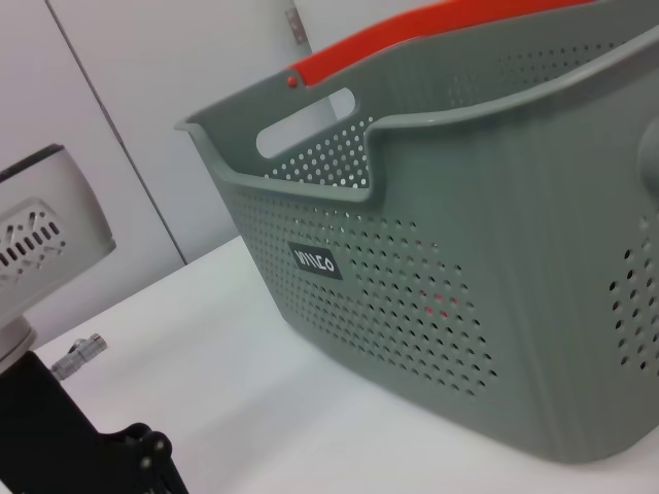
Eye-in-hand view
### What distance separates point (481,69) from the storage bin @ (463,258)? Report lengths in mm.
303mm

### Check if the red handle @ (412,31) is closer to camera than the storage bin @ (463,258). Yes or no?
no

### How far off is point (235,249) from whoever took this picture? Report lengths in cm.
76.9cm

